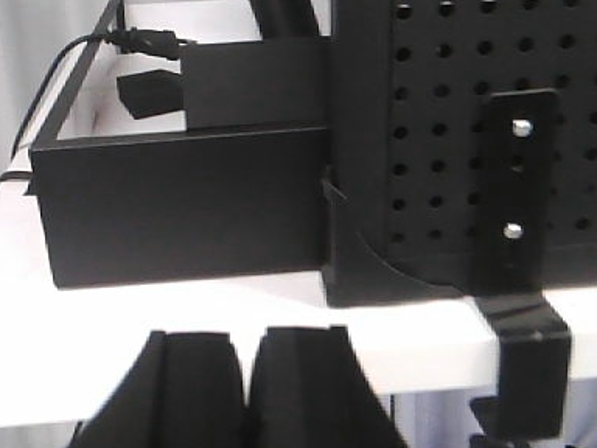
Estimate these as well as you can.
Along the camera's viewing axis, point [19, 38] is 976 millimeters out.
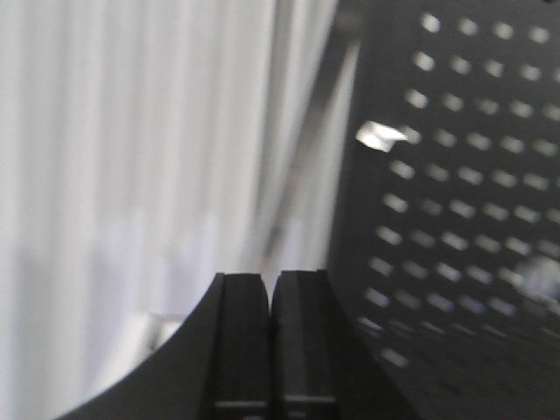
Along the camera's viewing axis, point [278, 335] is 86 millimeters out.
